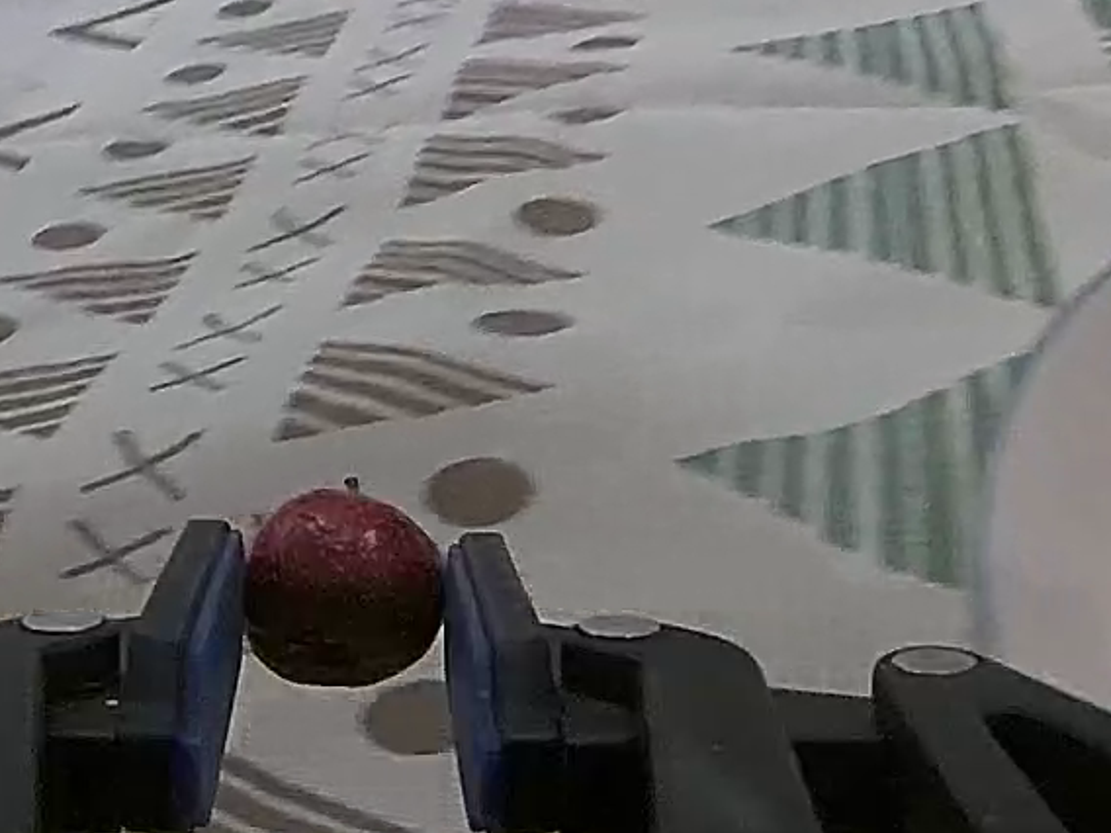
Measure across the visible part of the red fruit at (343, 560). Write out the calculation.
Physical span ≈ 1.8 cm
Endpoints: (343, 483), (343, 689)
Span in pixels = 689 - 483 = 206 px
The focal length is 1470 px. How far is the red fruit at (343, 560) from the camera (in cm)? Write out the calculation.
Depth = focal length · physical span / span in pixels = 1470 · 1.8 / 206 = 12.8 cm
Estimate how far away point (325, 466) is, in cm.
26.4
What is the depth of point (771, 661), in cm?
20.9
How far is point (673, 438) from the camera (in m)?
0.26
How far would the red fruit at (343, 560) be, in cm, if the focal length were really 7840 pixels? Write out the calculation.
Depth = focal length · physical span / span in pixels = 7840 · 1.8 / 206 = 68.5 cm
